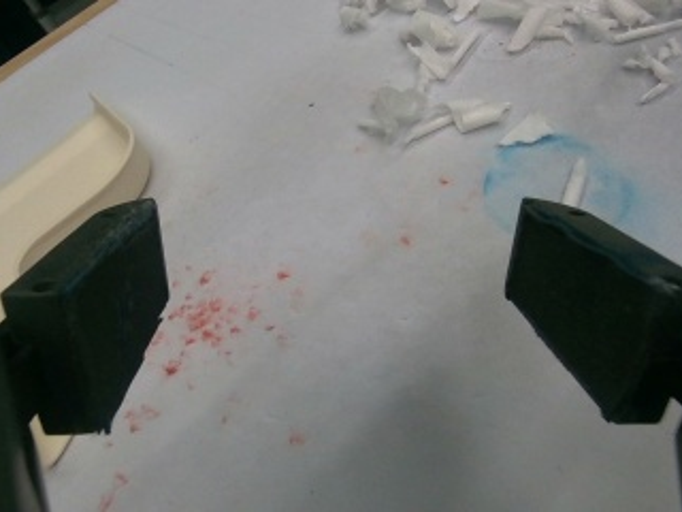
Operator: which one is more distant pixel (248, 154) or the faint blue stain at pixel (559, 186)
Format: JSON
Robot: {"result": "pixel (248, 154)"}
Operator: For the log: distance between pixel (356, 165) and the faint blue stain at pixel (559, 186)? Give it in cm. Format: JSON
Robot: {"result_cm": 7.6}
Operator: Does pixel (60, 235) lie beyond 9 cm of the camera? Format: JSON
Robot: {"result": true}
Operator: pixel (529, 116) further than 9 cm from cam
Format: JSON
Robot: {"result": true}
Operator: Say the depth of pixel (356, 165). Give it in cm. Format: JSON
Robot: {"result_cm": 19.2}
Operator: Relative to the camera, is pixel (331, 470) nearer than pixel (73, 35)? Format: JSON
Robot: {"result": true}
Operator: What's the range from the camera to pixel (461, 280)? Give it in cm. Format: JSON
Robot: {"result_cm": 15.0}
